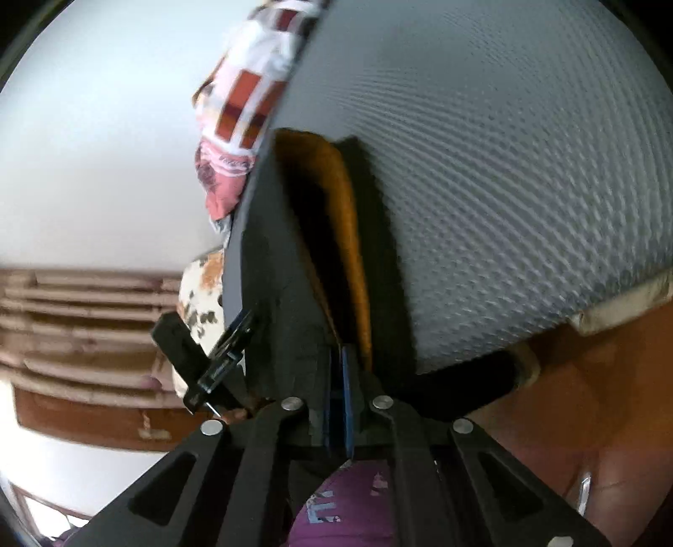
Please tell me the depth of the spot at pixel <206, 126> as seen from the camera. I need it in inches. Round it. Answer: About 18 inches.
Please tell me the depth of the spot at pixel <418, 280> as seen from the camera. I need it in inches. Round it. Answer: About 5 inches.
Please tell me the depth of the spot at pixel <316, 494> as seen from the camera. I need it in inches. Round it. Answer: About 8 inches.
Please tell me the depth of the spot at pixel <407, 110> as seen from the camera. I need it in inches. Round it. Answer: About 5 inches.
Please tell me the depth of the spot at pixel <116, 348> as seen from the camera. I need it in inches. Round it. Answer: About 39 inches.
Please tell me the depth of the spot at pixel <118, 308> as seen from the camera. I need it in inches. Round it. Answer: About 40 inches.
